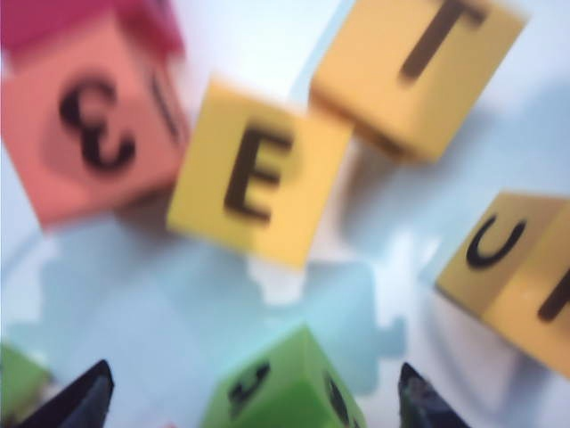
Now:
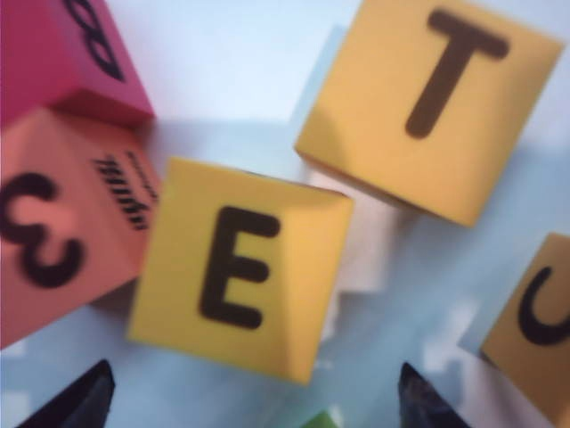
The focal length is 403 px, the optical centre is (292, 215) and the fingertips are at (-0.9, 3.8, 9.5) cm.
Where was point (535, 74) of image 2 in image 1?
[500, 43]
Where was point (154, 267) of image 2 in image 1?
[192, 164]
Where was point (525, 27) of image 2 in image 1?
[498, 6]
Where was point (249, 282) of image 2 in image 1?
[265, 182]
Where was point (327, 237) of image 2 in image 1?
[329, 153]
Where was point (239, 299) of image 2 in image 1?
[256, 195]
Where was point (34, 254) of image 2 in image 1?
[93, 144]
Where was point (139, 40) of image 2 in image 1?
out of view
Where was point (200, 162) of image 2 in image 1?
[235, 83]
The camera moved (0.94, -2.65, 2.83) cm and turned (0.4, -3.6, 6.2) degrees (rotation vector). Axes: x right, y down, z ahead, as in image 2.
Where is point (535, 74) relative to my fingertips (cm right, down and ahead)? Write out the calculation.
Match in image 1: (500, 43)
Lens distortion: small
Without the rotation = (500, 43) rotated by (-0.4, 3.6, -6.2) degrees = (512, 17)
Shift in y = 17 - 74 = -57 px
Pixels from centre = 17 - 215 = -198 px
Depth = (focal length × move down - pixels from centre × move ahead) / shift = (403 × (-2.65) - (-198) × 2.83) / (-57) = (-1067.95 - (-560.34)) / (-57) = -507.61 / (-57) = 8.9 cm
Right of the camera = (x - centre x) × depth / focal length = (535 - 292) × 8.9 / 403 = 5.4 cm
Down from the camera = (y - centre y) × depth / focal length = (74 - 215) × 8.9 / 403 = -3.1 cm
Offset = (right, down, depth) - fingertips = (5.4, -3.1, 8.9) - (-0.9, 3.8, 9.5) = (6.3, -6.9, -0.6) cm
Between the fingers? no
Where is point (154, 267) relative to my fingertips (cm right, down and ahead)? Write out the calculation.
Match in image 1: (192, 164)
Lens distortion: small
Without the rotation = (192, 164) rotated by (-0.4, 3.6, -6.2) degrees = (214, 177)
Shift in y = 177 - 267 = -90 px
Pixels from centre = 177 - 215 = -38 px
Depth = (focal length × move down - pixels from centre × move ahead) / shift = (403 × (-2.65) - (-38) × 2.83) / (-90) = (-1067.95 - (-107.54)) / (-90) = -960.41 / (-90) = 10.7 cm
Right of the camera = (x - centre x) × depth / focal length = (154 - 292) × 10.7 / 403 = -3.7 cm
Down from the camera = (y - centre y) × depth / focal length = (267 - 215) × 10.7 / 403 = 1.4 cm
Offset = (right, down, depth) - fingertips = (-3.7, 1.4, 10.7) - (-0.9, 3.8, 9.5) = (-2.8, -2.4, 1.2) cm
Between the fingers? no
